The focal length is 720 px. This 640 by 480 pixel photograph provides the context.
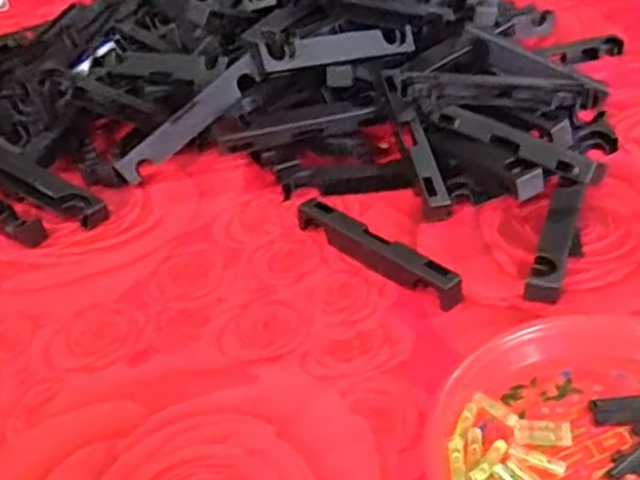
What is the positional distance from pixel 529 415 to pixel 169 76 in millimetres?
592

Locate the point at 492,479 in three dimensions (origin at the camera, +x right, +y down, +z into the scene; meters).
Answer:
(0.119, 0.165, 0.481)

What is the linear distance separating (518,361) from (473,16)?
530 millimetres

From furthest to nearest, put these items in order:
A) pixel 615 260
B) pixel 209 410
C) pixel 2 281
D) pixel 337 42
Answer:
pixel 337 42 → pixel 2 281 → pixel 615 260 → pixel 209 410

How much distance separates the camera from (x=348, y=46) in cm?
85.0

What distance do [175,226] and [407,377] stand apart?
33.9 cm

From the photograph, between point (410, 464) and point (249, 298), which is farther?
point (249, 298)

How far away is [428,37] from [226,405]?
0.546 m

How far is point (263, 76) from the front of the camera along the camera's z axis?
807 mm

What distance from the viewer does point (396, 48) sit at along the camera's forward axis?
34.24 inches

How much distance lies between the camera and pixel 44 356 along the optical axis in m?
0.666

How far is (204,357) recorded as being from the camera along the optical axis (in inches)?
24.86

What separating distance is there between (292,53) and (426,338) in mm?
376

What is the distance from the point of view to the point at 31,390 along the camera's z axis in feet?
2.081

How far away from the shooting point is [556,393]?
54.3 centimetres

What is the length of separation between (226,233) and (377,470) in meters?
0.341

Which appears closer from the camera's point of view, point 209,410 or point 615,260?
point 209,410

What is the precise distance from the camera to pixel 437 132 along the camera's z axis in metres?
0.792

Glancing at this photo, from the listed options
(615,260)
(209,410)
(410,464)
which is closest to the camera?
(410,464)

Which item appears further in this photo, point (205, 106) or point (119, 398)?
point (205, 106)

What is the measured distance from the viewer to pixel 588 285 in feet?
2.059

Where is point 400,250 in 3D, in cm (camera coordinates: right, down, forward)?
(7.5, 1.1, 66.2)

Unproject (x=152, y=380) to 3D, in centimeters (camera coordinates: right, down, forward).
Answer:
(-14.2, 12.0, 62.0)
